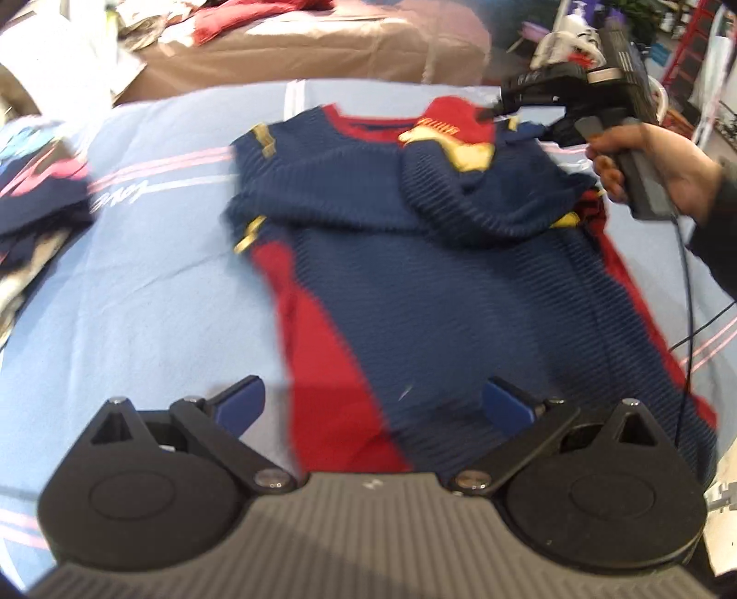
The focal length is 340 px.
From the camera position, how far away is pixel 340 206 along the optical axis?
265 millimetres

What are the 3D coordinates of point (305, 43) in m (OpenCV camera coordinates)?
(-0.238, -0.908, 0.901)

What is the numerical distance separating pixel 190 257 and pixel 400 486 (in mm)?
246

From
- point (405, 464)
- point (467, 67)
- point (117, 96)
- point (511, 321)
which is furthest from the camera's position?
point (467, 67)

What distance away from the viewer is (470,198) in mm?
300

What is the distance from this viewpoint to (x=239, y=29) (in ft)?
2.778

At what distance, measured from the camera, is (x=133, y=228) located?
0.250m

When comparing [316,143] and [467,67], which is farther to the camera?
[467,67]

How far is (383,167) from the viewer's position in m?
0.301

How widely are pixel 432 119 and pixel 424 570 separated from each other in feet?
1.477

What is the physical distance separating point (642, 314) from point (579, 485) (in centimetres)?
29.3

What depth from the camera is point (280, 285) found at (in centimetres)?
22.5

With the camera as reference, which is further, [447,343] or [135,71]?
[135,71]

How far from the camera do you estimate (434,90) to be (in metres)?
0.475

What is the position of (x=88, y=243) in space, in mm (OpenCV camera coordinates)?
(-270, -62, 235)

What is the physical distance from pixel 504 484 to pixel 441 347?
0.161m

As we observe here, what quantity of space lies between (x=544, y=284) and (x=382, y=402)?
16.9 cm

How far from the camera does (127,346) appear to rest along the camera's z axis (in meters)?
0.194

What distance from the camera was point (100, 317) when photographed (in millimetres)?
201

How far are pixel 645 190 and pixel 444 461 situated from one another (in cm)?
25.5

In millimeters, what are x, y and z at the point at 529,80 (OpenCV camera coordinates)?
(136, -201, 232)

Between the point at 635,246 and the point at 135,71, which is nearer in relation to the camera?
the point at 635,246

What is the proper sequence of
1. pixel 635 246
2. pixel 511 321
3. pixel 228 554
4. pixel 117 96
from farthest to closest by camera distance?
pixel 117 96
pixel 635 246
pixel 511 321
pixel 228 554
